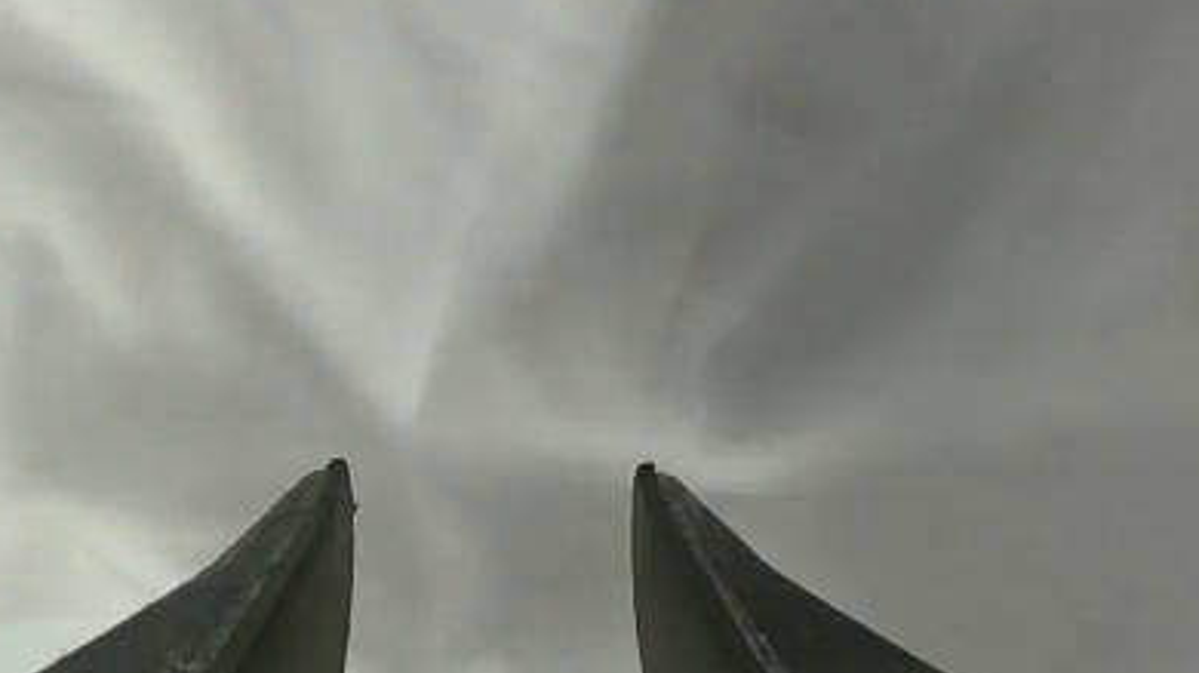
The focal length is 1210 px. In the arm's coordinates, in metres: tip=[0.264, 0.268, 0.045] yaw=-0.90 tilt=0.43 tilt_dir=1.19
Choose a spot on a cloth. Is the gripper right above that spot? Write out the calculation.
Cloth: pixel (862, 59)
Where the gripper would land: (526, 401)
Gap right in the picture ≈ 0.040 m
Gap up in the picture ≈ 0.049 m
Picture right, in the arm's axes = (cos(yaw), sin(yaw)) = (cos(-0.90), sin(-0.90)) = (0.622, -0.783)
Picture up, in the arm's axes = (-sin(yaw), cos(yaw)) = (0.783, 0.622)
Move = gap right × picture right + gap up × picture up = 0.040 × (0.622, -0.783) + 0.049 × (0.783, 0.622) = (0.063, -0.001) m
Goal = tip + move = (0.264, 0.268) + (0.063, -0.001) = (0.327, 0.267) m
Length of the move = √(0.063² + (-0.001)²) = 0.063 m
Lined up (within 0.02 m)? 0.063 ≥ 0.02, so no
